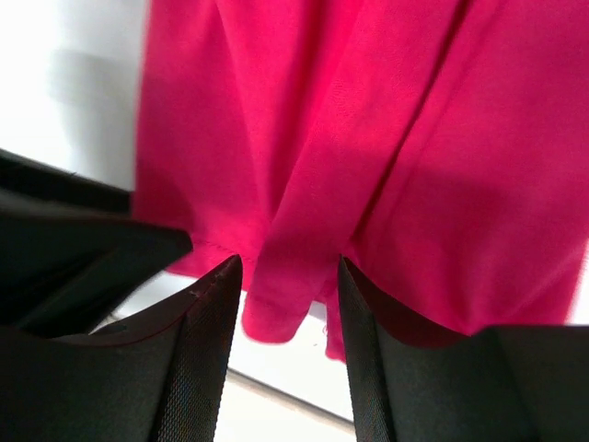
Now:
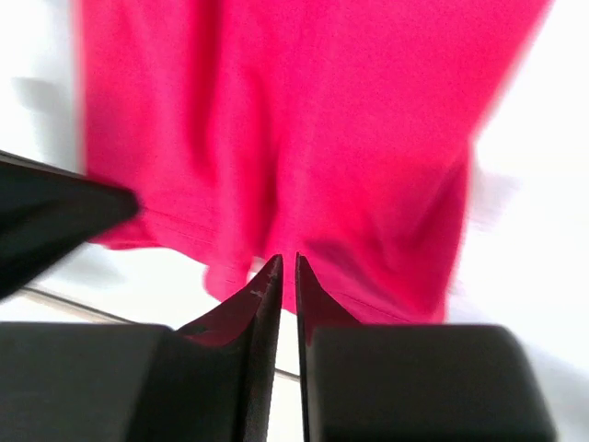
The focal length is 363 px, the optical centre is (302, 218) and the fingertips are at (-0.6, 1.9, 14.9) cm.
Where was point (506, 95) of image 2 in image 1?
out of view
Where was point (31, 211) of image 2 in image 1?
[91, 256]
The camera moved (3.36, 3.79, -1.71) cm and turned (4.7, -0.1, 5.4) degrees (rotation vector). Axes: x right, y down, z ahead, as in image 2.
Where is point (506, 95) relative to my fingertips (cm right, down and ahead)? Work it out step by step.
Same point in image 1: out of view, so can't triangulate
Depth by eye ≈ 13.3 cm
Right of the camera ≈ 7.6 cm
Down from the camera ≈ -4.6 cm
From the fingertips = (right, down, depth) - fingertips = (7.6, -4.6, 13.3) - (-0.6, 1.9, 14.9) = (8.2, -6.5, -1.6) cm
Would closing now pinch that exact spot? no
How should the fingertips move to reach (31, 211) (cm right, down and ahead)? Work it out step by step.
Same point in image 1: (91, 256)
Lens distortion: small
With the camera's turn undone = (91, 256) rotated by (-4.7, 0.1, -5.4) degrees = (95, 306)
Disparity in y = 306 - 211 = 95 px
Pixels from centre = 306 - 218 = 88 px
Depth = (focal length × move down - pixels from centre × move ahead) / disparity = (363 × 3.79 - 88 × (-1.71)) / 95 = (1375.77 - (-150.48)) / 95 = 1526.25 / 95 = 16.1 cm
Right of the camera ≈ -12.2 cm
Down from the camera ≈ -0.3 cm
From the fingertips = (right, down, depth) - fingertips = (-12.2, -0.3, 16.1) - (-0.6, 1.9, 14.9) = (-11.6, -2.2, 1.2) cm
Would closing now pinch that exact spot? no
